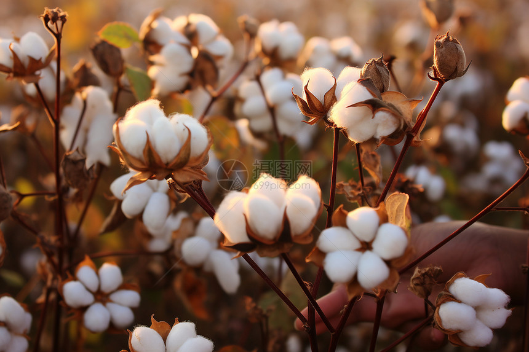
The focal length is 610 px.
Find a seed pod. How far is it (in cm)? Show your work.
Location: (376, 74)
Endpoints: (368, 60), (387, 89)
Size in pixels = √((387 - 368)² + (89 - 60)²) = 35 px
Real size ≈ 2.7 cm
Depth = focal length · real size / size in pixels = 610 · 2.7 / 35 = 47.1 cm
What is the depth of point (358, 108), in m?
0.437
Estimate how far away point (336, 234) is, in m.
0.416
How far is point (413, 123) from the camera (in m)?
0.469
